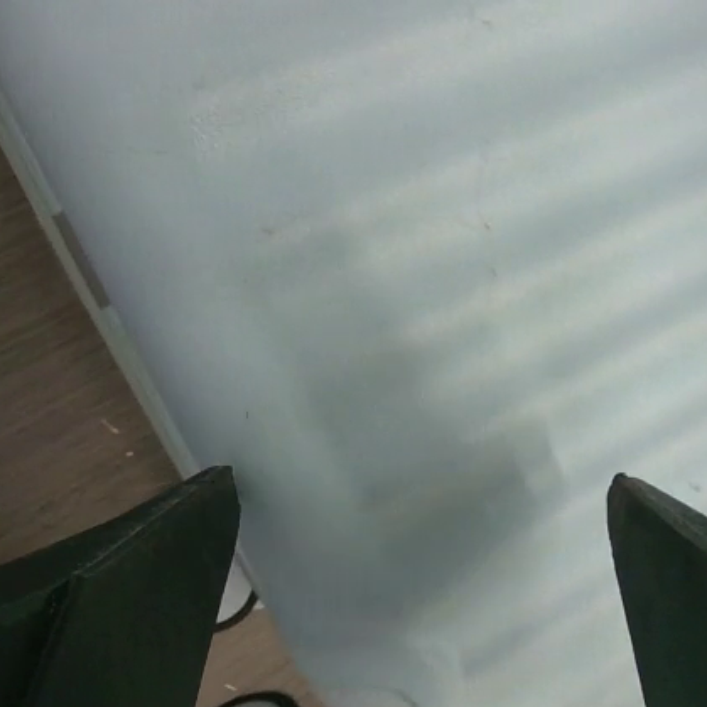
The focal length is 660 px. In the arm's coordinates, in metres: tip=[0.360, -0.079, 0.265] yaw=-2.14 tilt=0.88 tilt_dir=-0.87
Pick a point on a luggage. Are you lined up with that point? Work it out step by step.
Luggage: at (532, 255)
Going straight down, the gripper lands at: (411, 478)
Error right in the picture ≈ 0.029 m
Error up in the picture ≈ 0.053 m
Picture right, in the arm's axes = (cos(yaw), sin(yaw)) = (cos(-2.14), sin(-2.14)) = (-0.539, -0.842)
Picture up, in the arm's axes = (-sin(yaw), cos(yaw)) = (0.842, -0.539)
Move = error right · picture right + error up · picture up = 0.029 · (-0.539, -0.842) + 0.053 · (0.842, -0.539) = (0.029, -0.053) m
Target = tip + move = (0.360, -0.079) + (0.029, -0.053) = (0.389, -0.132) m
Length of the move = √(0.029² + (-0.053)²) = 0.060 m
Lined up (within 0.02 m)? 0.060 ≥ 0.02, so no
